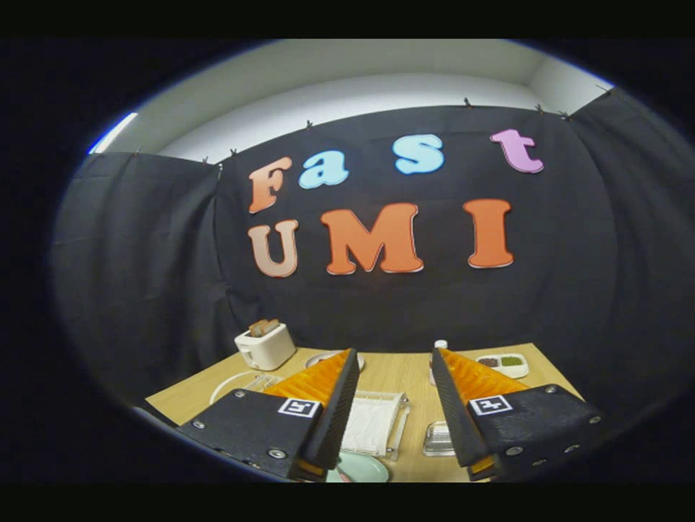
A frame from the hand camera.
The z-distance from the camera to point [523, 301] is 53.5 cm.
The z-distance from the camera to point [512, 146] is 48.7 cm.
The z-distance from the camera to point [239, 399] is 6.8 cm.
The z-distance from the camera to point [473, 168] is 54.8 cm.
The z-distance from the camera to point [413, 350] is 67.7 cm.
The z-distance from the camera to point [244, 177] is 84.2 cm.
